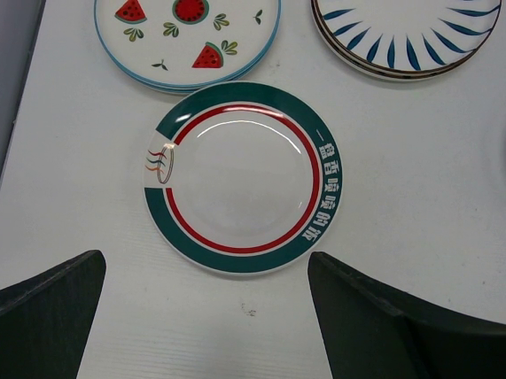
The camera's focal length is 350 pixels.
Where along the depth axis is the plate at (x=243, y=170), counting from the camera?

0.366 m.

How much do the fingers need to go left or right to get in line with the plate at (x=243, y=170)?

Right by 0.030 m.

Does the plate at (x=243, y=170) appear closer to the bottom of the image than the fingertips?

No.

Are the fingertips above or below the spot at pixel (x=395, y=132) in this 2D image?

Below.

